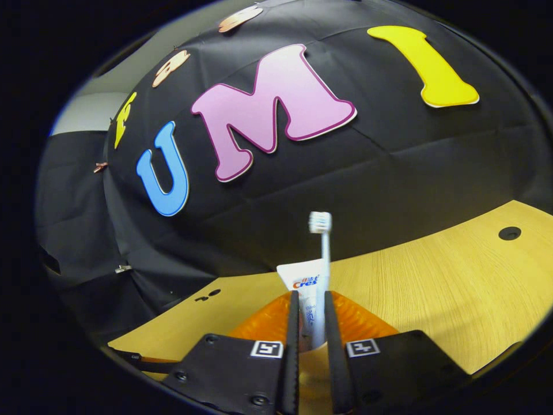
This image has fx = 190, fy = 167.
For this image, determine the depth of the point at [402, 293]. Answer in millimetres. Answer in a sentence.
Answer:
The point at [402, 293] sits about 199 millimetres away.
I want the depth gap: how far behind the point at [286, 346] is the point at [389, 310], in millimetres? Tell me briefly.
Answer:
117 millimetres behind.
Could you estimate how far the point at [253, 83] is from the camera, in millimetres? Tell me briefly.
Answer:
Maybe 335 millimetres.
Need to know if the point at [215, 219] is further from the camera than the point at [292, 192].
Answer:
Yes.
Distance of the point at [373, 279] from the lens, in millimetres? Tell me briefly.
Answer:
280 millimetres.
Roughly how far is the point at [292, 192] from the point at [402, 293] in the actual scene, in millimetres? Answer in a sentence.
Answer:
I'd say 308 millimetres.
